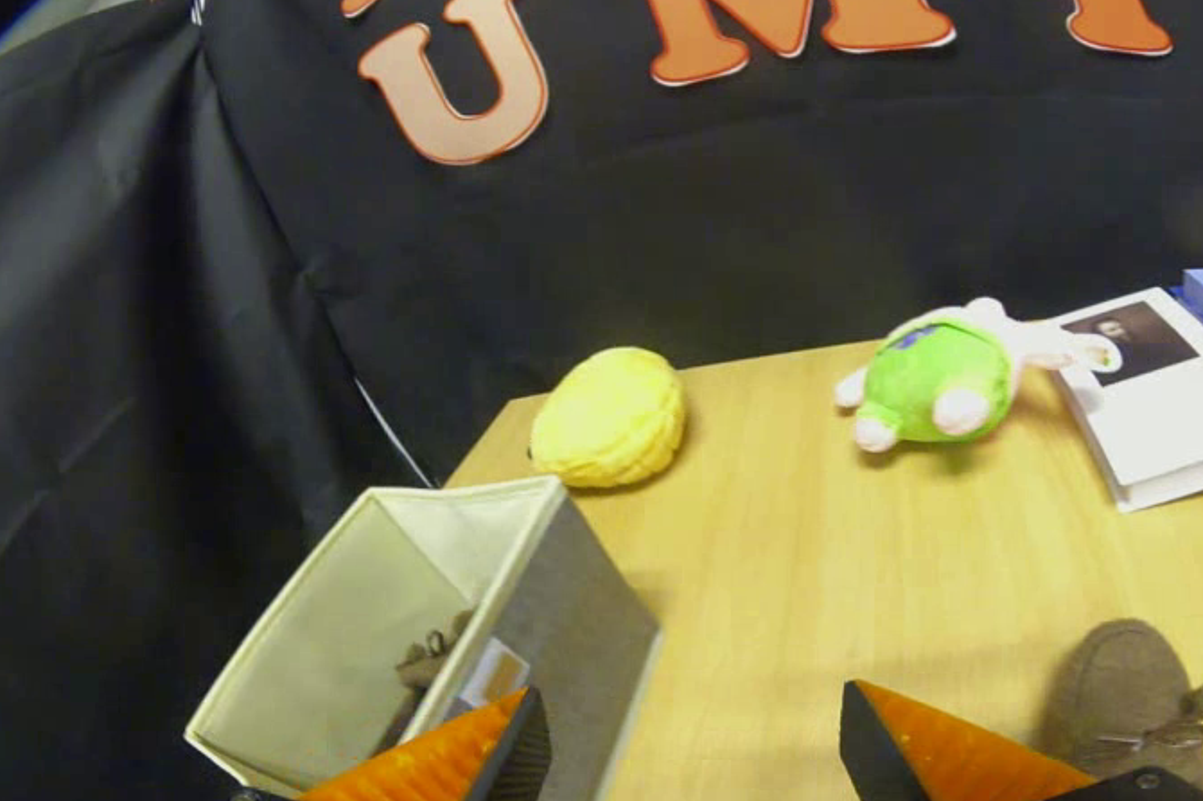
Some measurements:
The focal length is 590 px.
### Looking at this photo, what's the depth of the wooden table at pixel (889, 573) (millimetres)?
Roughly 395 mm

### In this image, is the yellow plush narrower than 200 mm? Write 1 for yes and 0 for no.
1

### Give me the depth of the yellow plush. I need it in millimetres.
Roughly 539 mm

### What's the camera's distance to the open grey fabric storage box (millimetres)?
Roughly 293 mm

